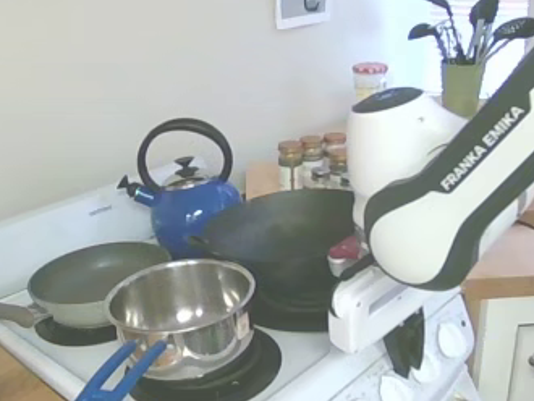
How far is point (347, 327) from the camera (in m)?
0.651
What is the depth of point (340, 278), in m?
0.640
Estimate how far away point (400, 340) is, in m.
0.722
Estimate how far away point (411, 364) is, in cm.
75.1
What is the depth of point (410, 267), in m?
0.509
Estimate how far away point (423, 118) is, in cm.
57.5
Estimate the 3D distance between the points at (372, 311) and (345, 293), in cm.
4.1
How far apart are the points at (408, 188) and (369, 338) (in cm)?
23.3
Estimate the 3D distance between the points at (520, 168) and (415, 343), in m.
0.362
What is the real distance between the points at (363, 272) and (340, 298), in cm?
3.7
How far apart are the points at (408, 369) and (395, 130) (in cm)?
31.6
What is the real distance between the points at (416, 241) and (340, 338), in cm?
20.6
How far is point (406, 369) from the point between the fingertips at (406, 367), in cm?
1.5
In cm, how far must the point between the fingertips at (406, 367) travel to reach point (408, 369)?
1.8
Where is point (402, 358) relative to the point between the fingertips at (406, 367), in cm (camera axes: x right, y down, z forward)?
-1.2, -1.7, -2.2
